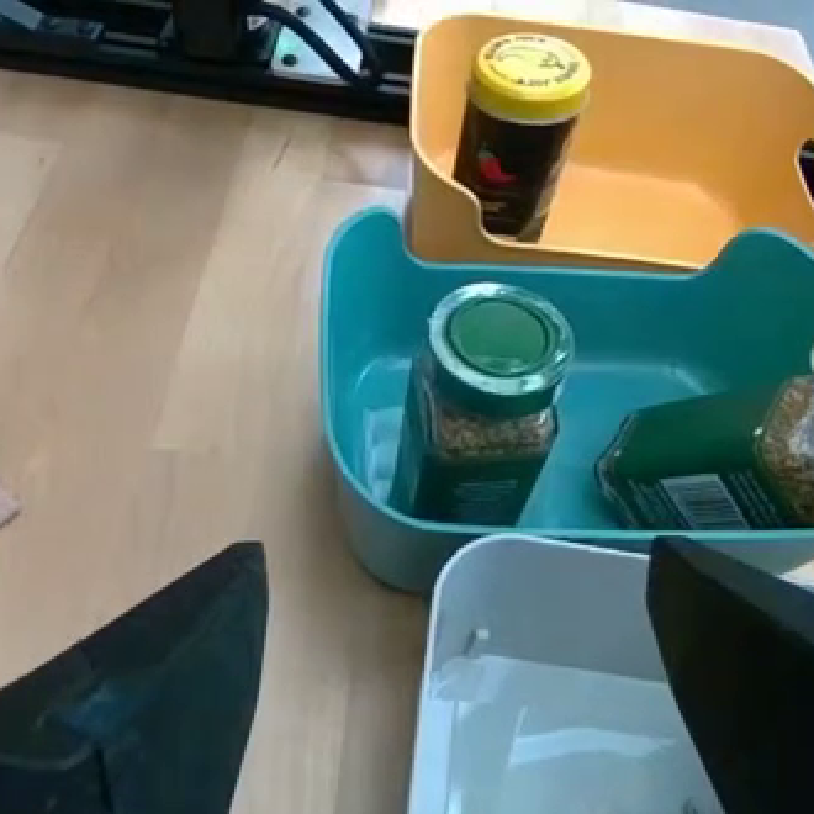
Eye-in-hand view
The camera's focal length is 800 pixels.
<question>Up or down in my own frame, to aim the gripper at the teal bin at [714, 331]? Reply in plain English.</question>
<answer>To aim directly at the teal bin at [714, 331], the end effector must shift, in its own frame, down.</answer>
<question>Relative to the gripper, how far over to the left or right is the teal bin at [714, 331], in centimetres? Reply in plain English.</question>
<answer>Centering the tool tip on the teal bin at [714, 331] calls for a sideways translation of 14.5 centimetres to the right.</answer>
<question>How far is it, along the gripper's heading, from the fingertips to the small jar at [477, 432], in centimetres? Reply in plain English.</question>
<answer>For the fingertips to be even with the small jar at [477, 432], the arm must advance 13.5 centimetres.</answer>
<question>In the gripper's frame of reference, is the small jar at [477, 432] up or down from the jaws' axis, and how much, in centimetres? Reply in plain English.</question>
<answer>In the gripper's own frame, the vertical correction needed to align with the small jar at [477, 432] is 2.8 centimetres down.</answer>
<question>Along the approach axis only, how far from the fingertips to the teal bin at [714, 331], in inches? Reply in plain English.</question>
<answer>The along-axis distance from the fingertips to the teal bin at [714, 331] works out to 10.6 inches.</answer>
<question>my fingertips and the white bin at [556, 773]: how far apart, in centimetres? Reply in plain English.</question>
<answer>The gap from the gripper tips to the white bin at [556, 773] is around 19.9 centimetres.</answer>
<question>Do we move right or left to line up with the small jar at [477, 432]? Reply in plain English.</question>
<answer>Aligning the TCP with the small jar at [477, 432] requires a shift to the right.</answer>
